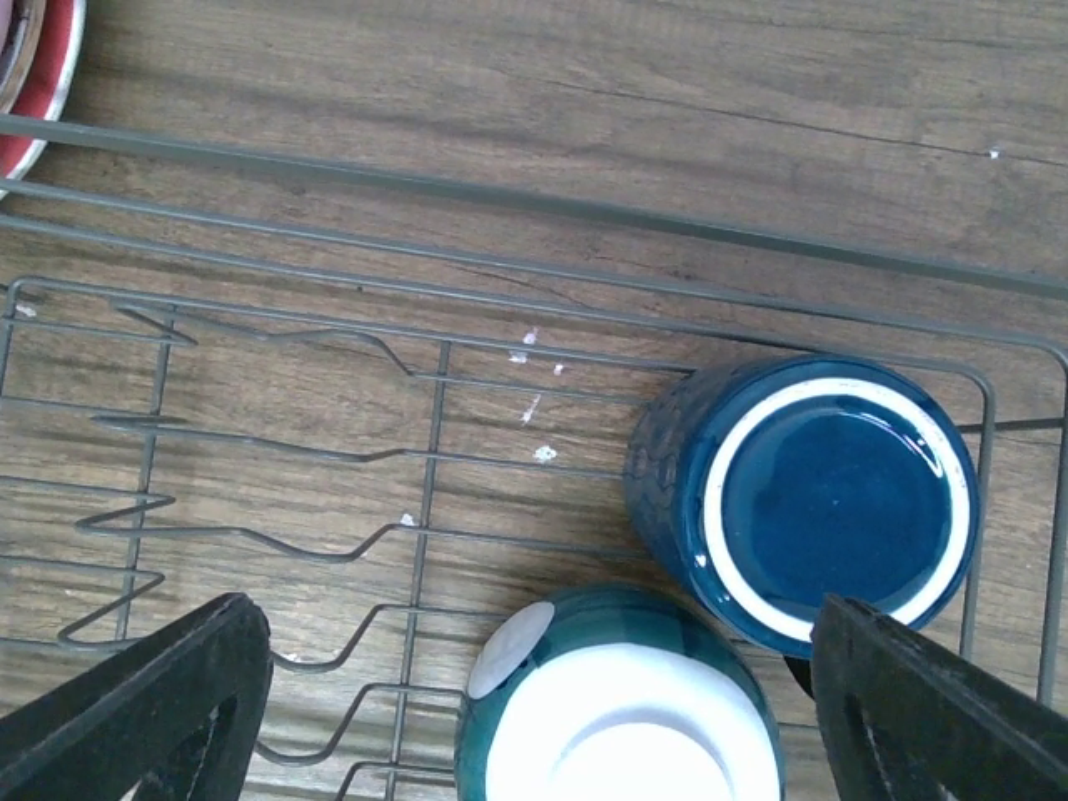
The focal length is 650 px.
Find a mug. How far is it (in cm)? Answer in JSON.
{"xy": [606, 693], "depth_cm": 19.7}
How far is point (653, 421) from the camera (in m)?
0.226
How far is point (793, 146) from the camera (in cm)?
28.4
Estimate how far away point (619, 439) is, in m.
0.276
